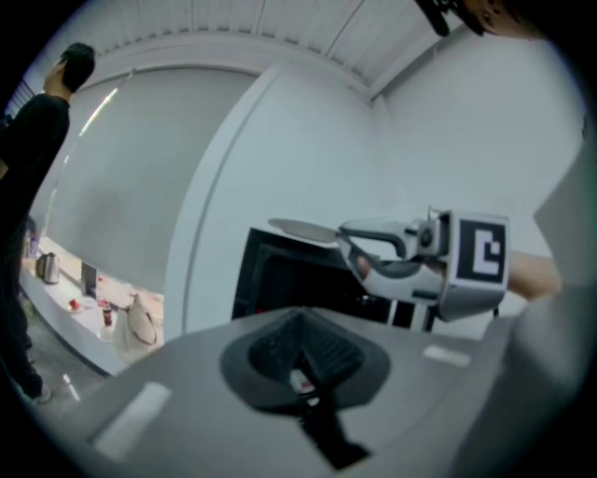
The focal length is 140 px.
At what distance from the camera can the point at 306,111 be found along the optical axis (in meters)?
0.714

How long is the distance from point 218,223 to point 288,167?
410mm

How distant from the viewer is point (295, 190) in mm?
637

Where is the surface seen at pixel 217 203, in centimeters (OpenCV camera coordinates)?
(-34.1, -14.5, 52.3)

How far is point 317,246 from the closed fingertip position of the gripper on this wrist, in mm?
140

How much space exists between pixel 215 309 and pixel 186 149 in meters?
0.831

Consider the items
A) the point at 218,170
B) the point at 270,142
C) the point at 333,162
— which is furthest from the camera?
the point at 333,162

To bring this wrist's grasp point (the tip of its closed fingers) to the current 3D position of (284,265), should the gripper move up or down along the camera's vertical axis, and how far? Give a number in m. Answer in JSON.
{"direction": "down", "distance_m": 0.050}

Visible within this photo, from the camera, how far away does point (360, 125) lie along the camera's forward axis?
869 millimetres

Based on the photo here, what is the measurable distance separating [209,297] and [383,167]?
124.9 centimetres

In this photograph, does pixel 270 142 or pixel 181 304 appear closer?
pixel 181 304

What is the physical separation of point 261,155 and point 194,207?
1.246 feet

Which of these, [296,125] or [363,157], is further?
[363,157]

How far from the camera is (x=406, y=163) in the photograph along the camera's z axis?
0.694 m

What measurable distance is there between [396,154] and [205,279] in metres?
1.285

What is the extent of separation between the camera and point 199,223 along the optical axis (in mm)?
482

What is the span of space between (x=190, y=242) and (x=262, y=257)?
0.445 meters

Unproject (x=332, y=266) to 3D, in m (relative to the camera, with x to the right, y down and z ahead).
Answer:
(0.059, 0.052, 0.253)

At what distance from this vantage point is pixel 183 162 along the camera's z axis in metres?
0.564

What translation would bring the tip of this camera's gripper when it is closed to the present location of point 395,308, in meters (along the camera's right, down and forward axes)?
(0.230, 0.123, 0.181)

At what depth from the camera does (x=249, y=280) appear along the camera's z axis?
19.5 cm

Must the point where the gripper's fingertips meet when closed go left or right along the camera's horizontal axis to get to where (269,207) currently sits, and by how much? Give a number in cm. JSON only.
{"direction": "left", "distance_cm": 14.3}

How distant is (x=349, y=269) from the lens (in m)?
0.267

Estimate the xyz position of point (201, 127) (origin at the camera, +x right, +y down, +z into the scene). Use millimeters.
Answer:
(-586, -659, 605)

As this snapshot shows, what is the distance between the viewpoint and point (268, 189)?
59.6cm

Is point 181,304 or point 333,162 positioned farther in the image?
point 333,162

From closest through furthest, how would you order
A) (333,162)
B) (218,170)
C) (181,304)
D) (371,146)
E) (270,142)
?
(181,304), (218,170), (270,142), (333,162), (371,146)
